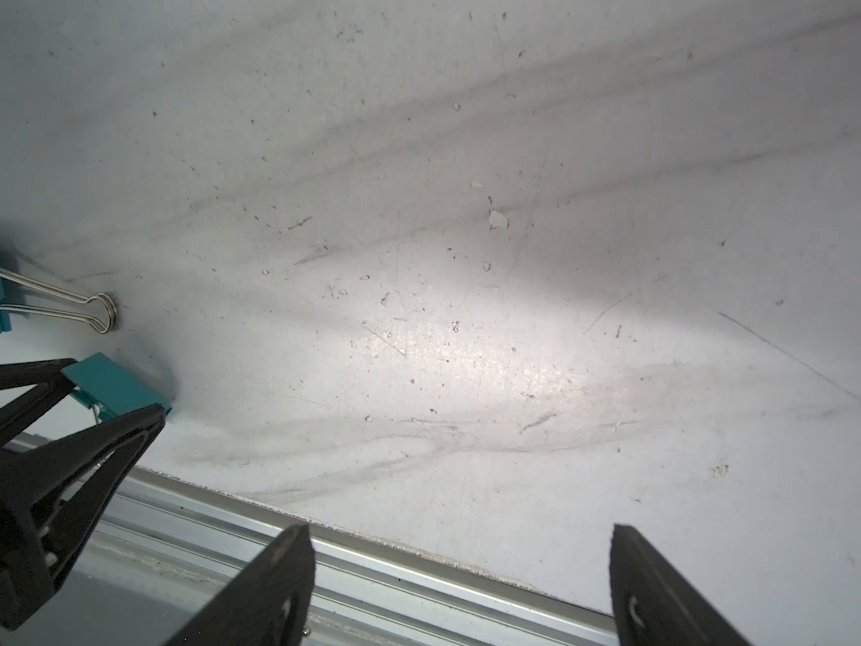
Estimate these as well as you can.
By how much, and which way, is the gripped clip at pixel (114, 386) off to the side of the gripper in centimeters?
left 19.5
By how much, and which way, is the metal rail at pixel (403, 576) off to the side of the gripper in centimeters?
left 3.7
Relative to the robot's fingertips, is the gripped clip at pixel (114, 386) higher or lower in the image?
higher
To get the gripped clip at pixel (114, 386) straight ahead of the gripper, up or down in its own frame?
down
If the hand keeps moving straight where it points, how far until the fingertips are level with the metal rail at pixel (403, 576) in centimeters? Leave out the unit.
8.0
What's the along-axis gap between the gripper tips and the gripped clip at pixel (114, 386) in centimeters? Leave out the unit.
10.9
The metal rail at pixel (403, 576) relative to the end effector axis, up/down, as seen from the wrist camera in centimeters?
down 13.8
